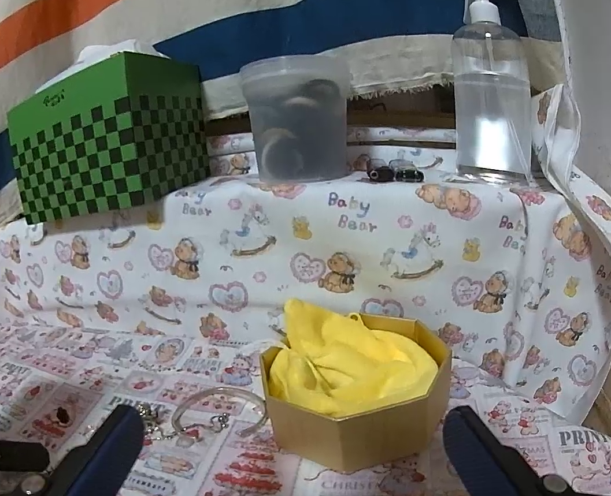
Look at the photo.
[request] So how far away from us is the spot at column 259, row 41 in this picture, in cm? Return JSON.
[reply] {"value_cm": 32.5}
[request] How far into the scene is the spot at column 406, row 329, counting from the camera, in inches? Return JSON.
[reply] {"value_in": 10.0}
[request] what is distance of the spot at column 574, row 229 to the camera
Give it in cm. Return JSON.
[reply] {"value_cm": 22.3}
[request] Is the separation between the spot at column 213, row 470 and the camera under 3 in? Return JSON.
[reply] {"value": false}
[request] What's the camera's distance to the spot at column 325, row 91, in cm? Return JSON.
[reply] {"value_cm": 26.1}
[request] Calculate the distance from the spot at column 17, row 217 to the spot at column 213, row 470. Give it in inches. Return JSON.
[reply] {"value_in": 16.4}
